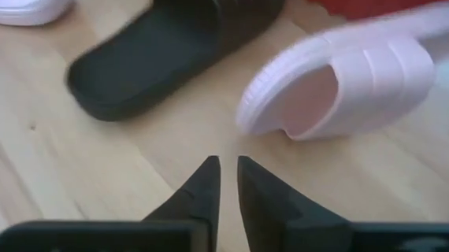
Tapping the pink slide @ <350, 79> on its right side as the camera sees it: will that move the pink slide @ <350, 79> away from the black slide @ <206, 15>?
No.
If the image were flipped left-to-right, on which side of the black slide @ <206, 15> would the pink slide @ <350, 79> be, left or right?
Left.
Suppose both were swapped for identical balls at the same spots. Which ball would appear tinier, the black slide @ <206, 15> or the pink slide @ <350, 79>?
The black slide.
If the gripper always grabs whichever remaining object is closest to the camera, would it grab the pink slide @ <350, 79> earlier than the black slide @ <206, 15>?
Yes.
